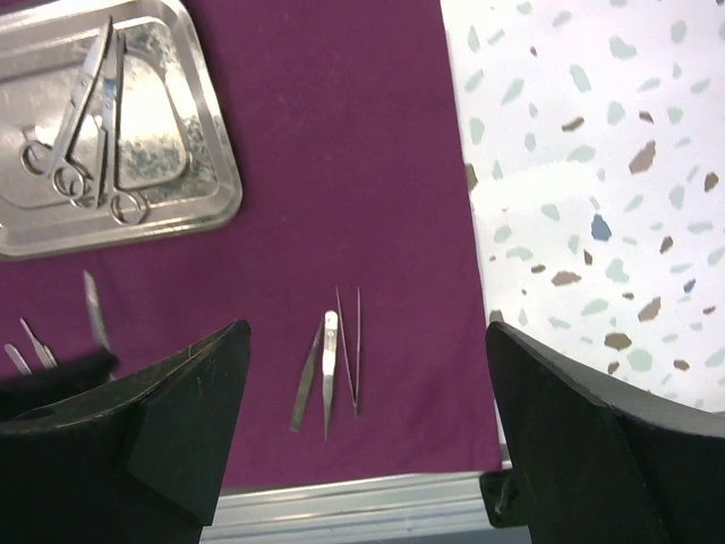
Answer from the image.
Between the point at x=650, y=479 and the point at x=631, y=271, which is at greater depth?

point at x=631, y=271

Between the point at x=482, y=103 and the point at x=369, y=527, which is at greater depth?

point at x=369, y=527

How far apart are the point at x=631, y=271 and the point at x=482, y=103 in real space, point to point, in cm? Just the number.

16.8

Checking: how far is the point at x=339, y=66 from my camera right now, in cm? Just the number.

28.9

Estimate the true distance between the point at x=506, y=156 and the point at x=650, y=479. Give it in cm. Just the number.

27.3

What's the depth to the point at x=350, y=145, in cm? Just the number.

31.0

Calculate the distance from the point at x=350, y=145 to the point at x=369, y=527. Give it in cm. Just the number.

39.6

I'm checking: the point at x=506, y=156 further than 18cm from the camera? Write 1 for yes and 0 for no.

1

